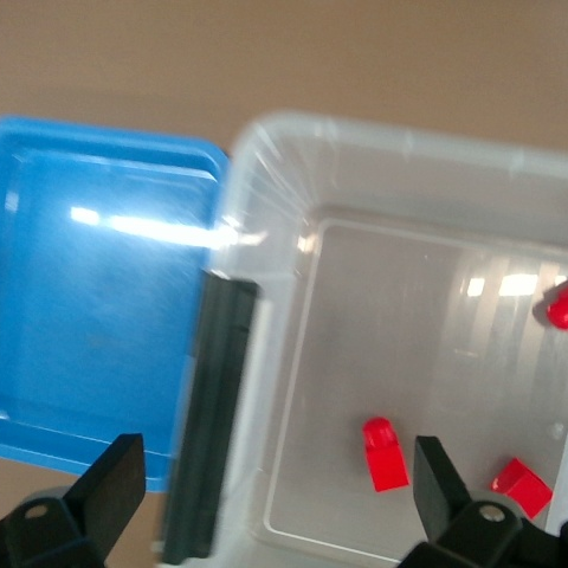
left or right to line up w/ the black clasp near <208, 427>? left
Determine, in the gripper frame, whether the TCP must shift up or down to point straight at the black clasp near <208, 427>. down
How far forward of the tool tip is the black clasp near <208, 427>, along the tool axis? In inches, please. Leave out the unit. 4.2
